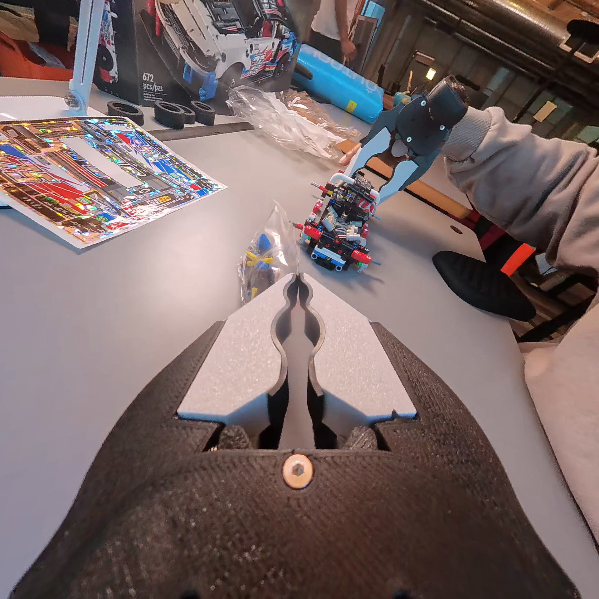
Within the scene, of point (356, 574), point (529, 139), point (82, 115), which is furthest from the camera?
point (529, 139)

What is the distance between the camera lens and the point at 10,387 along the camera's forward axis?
0.128 meters

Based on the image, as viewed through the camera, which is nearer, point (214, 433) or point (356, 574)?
point (356, 574)

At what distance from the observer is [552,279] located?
2.777 metres

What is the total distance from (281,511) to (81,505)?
0.127 ft

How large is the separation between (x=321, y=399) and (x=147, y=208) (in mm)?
271

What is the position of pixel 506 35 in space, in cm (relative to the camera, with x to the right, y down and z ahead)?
(352.4, -450.2, 427.9)

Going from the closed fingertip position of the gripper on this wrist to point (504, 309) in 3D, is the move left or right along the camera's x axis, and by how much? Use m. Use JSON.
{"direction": "right", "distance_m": 0.316}

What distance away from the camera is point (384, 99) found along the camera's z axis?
2.708m

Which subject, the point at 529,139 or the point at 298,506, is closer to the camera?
the point at 298,506

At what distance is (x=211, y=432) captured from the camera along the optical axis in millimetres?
60

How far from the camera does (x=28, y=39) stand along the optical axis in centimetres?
136.7

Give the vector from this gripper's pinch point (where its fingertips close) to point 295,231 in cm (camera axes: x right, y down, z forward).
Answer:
(-0.6, -7.7, 18.3)

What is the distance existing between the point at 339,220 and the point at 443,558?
32.1 centimetres

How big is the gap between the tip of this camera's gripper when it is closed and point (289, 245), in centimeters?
2.8

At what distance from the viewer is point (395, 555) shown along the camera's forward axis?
4.0 cm

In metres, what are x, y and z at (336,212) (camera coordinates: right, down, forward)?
(0.048, -0.113, 0.326)

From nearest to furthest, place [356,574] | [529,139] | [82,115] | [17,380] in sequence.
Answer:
[356,574], [17,380], [82,115], [529,139]

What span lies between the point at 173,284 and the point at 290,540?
0.201 metres

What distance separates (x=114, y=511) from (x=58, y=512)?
0.105 metres

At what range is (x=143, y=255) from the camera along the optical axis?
21.5 cm

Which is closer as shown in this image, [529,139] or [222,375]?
[222,375]

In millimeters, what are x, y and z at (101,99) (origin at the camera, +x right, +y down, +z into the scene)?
(-298, -302, 379)

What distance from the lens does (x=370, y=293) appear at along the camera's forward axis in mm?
304

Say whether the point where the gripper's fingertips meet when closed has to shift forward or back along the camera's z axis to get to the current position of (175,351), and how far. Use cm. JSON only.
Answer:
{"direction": "forward", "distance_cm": 1.9}

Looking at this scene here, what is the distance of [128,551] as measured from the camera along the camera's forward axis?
0.040 m

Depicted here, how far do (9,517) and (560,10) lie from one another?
7412 mm
